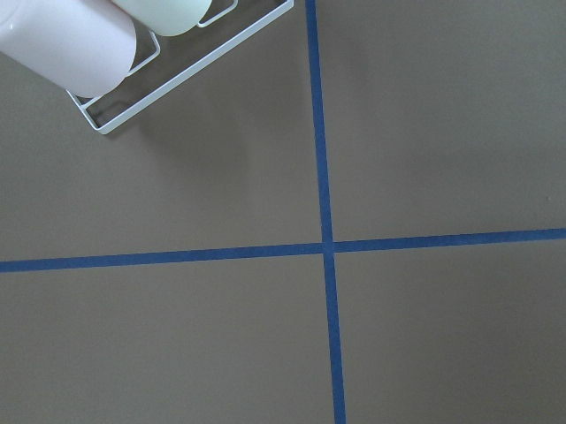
At what distance from the camera does the spot at (x=217, y=268) appear? In m, please. Leave out the unit. 0.372
Find the depth of the spot at (x=194, y=268). In m, please. Leave out the unit. 0.372
Find the distance between the spot at (x=417, y=200) and the camera. In m, please. Leave out the unit. 0.376
What's the depth of the spot at (x=499, y=140) in this frame? In m, please. Leave out the unit. 0.380
